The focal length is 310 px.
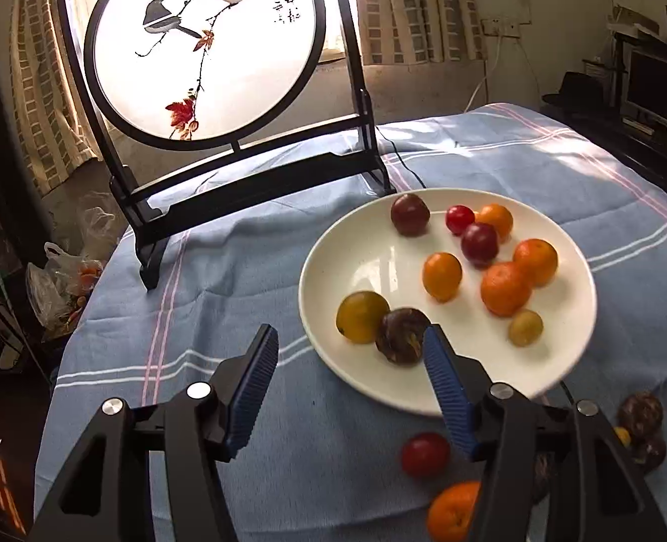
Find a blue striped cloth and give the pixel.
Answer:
(254, 427)

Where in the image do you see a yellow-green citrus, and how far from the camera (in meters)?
(362, 316), 0.220 meters

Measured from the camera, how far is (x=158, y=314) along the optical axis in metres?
0.316

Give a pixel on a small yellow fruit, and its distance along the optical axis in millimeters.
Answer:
[525,327], 188 millimeters

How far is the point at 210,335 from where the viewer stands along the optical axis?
0.898 ft

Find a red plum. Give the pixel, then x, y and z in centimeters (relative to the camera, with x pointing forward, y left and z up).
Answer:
(425, 454), at (15.1, -5.1, -10.8)

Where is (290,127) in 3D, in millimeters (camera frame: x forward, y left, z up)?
(996, 158, 500)

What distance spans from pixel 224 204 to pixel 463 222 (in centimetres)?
30.1

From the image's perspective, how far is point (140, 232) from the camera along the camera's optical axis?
1.205 ft

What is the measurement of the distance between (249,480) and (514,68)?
1.411 meters

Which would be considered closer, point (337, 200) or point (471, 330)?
point (471, 330)

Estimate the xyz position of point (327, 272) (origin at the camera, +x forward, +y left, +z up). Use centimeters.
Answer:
(28.2, 0.5, -0.1)

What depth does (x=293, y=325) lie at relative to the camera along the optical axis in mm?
274

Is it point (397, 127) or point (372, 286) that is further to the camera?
point (397, 127)

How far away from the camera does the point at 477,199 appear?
0.310m

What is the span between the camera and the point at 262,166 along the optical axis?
0.537 meters

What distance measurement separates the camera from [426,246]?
0.302m

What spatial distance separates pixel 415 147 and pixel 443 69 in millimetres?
703

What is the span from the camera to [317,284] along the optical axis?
26.7 centimetres

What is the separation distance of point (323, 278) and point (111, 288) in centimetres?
32.9

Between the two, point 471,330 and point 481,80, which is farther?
point 481,80

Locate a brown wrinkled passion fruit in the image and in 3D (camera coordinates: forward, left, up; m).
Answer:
[402,336], at (0.201, -0.046, -0.045)

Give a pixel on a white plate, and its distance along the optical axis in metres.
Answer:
(354, 366), 0.206 metres
